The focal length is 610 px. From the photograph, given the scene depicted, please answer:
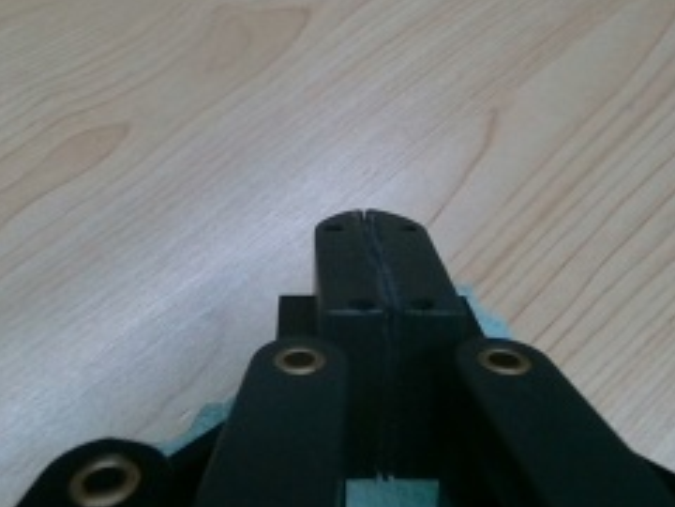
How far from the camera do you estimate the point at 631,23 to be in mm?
201

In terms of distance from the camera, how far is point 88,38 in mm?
167

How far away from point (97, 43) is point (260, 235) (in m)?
0.07

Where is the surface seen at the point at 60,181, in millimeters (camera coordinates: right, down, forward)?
(-69, -18, 147)

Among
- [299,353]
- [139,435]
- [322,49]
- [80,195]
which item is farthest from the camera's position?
[322,49]

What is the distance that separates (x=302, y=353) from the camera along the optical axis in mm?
76

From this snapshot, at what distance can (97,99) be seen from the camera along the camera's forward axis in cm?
15.9

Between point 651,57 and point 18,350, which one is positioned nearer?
point 18,350

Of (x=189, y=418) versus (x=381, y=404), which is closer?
(x=381, y=404)

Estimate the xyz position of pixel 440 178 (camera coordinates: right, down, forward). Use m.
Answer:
(0.027, -0.020, 0.164)

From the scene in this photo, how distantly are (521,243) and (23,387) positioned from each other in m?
0.12

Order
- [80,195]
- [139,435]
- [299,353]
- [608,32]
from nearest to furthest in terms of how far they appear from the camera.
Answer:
1. [299,353]
2. [139,435]
3. [80,195]
4. [608,32]

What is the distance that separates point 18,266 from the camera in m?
0.14

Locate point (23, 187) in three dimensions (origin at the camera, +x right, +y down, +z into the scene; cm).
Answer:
(-7.7, -1.6, 14.5)

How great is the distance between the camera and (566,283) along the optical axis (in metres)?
0.16

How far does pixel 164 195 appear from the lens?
150 millimetres

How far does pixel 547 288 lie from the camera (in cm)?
15.5

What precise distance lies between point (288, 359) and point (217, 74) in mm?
116

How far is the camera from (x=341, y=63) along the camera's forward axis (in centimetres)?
17.6

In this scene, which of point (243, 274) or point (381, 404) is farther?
point (243, 274)

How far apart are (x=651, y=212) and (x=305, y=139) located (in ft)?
0.32

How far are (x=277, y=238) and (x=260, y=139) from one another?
29 mm

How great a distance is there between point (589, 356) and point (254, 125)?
0.10 meters
